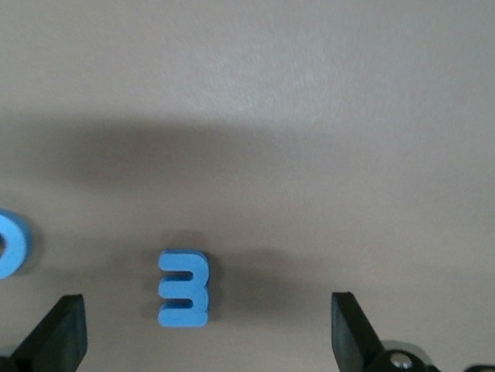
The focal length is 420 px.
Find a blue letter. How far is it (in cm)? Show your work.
Location: (185, 310)
Edge pixels: (183, 327), (184, 250)
Apparent size = √((184 − 183)² + (327 − 250)²) = 77 px
Real size ≈ 3.7 cm
Depth = focal length × real size ÷ apparent size = 420 × 3.7 ÷ 77 = 20.2 cm
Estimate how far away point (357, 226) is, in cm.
20.8
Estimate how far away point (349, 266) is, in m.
0.21
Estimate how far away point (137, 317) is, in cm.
20.6
